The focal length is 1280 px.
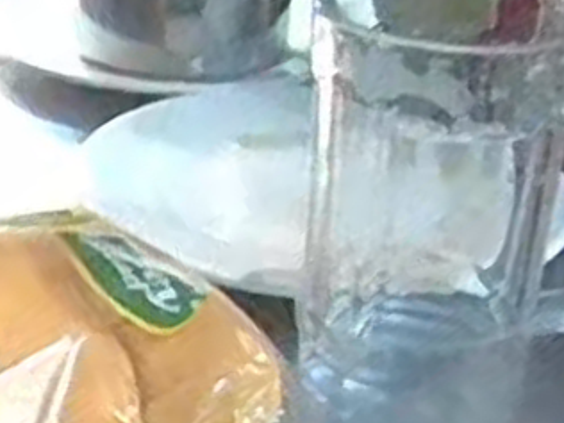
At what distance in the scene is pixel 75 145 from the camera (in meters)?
0.601

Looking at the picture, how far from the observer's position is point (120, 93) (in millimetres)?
625

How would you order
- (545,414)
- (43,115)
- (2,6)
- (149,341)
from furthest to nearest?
(2,6)
(43,115)
(545,414)
(149,341)

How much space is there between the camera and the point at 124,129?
0.584m

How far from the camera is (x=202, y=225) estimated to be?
584mm

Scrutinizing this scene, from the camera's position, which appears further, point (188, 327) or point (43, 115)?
point (43, 115)

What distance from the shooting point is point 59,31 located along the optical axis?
26.90 inches

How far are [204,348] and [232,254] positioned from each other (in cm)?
21.1

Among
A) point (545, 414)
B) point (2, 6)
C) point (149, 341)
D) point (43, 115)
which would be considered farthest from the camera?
point (2, 6)

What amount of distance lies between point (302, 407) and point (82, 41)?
13.37 inches

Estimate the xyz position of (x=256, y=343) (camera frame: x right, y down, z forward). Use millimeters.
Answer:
(-8, 39, 376)

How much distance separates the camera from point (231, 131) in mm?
557

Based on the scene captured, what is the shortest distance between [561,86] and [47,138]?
29.4 centimetres

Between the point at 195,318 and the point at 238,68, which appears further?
the point at 238,68

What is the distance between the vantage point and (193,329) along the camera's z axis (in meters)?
0.367

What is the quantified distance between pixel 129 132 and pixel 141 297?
0.226 m

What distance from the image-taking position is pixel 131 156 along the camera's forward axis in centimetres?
58.6

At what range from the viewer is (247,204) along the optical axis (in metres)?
0.567

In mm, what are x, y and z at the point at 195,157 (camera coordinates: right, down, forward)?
(-38, -24, 571)

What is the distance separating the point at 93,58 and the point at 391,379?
1.115ft

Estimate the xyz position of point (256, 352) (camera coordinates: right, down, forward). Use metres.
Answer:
(-0.008, 0.041, 0.374)

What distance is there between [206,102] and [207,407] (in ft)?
0.735
